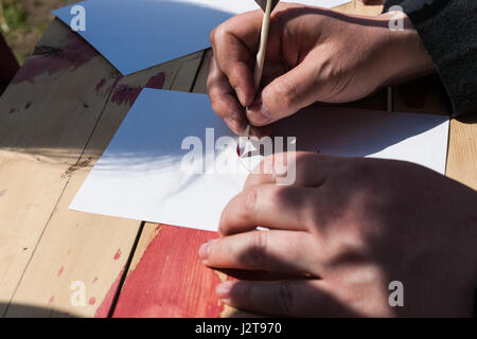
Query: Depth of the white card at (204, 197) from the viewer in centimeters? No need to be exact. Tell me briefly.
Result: From the viewpoint of this photo, the white card at (204, 197) is 40 cm away.
